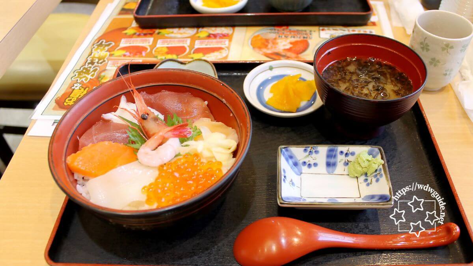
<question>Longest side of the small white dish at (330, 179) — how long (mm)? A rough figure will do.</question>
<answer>Maybe 105mm.</answer>
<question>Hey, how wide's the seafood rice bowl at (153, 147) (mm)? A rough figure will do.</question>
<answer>Somewhere near 177mm.</answer>
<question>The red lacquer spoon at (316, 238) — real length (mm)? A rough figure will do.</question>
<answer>That's around 180mm.</answer>
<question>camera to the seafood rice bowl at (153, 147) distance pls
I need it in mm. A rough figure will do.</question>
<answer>Somewhere near 349mm.</answer>
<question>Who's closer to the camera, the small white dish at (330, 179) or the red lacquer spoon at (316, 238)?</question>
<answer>The red lacquer spoon, by the look of it.</answer>
